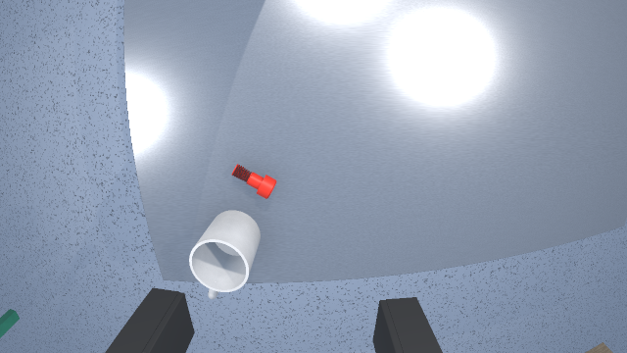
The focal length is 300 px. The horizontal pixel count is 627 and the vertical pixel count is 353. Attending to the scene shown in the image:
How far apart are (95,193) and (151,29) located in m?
1.227

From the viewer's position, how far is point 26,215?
3.909 feet

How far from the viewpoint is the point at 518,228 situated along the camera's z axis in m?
0.375

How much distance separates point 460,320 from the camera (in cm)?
136.9

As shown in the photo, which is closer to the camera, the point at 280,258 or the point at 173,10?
the point at 173,10

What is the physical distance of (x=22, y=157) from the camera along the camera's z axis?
1.102m

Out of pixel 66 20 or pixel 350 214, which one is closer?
pixel 350 214

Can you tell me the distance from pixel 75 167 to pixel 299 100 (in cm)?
138.0

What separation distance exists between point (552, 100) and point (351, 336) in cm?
140.6

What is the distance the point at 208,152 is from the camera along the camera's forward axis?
0.341 metres

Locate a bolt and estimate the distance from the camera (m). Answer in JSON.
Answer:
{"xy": [256, 180], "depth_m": 0.330}

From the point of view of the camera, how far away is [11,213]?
3.903ft

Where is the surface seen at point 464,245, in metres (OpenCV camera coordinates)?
(0.214, 0.098, 0.379)

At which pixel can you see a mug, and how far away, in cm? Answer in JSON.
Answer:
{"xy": [221, 258], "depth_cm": 35.6}

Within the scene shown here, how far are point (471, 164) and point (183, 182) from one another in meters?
0.366

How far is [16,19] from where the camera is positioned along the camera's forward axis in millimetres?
895

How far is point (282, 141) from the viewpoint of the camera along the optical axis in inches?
13.35

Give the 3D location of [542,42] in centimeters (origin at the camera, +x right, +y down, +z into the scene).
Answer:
(32.0, -18.7, 30.3)
